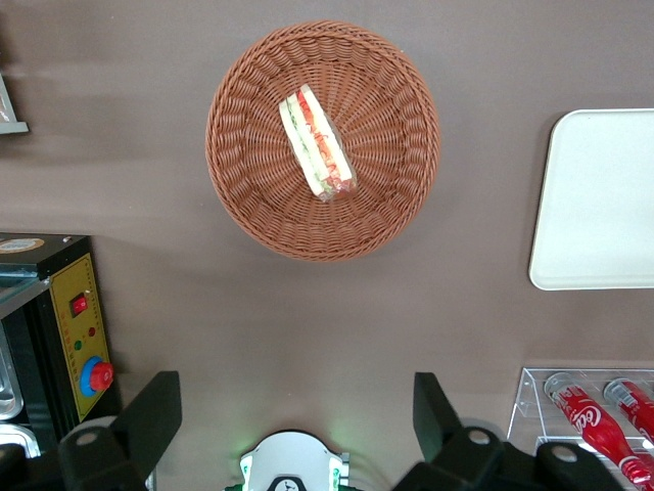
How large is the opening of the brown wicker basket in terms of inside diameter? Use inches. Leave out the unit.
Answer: 11
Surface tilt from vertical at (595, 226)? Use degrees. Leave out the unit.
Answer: 90
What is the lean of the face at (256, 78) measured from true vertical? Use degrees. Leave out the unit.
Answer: 28
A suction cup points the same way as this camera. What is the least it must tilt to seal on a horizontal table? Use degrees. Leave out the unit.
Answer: 19
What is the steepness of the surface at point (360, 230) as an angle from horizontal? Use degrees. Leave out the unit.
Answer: 55
